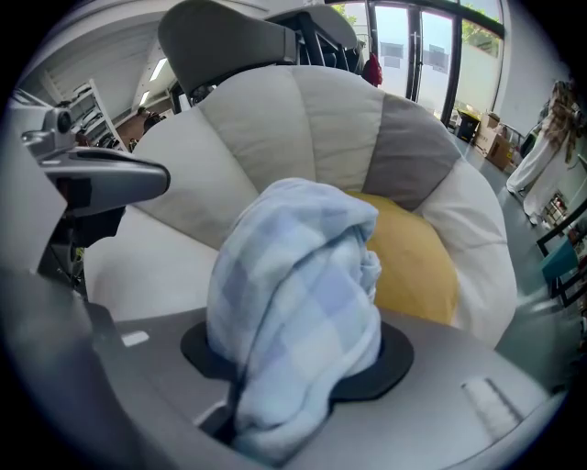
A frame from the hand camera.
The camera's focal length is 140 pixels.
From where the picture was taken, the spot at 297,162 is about 11 in away.
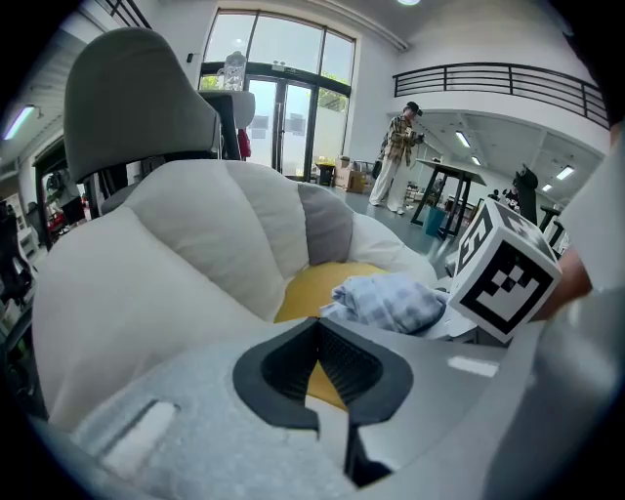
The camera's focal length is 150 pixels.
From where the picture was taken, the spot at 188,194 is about 7 in away.
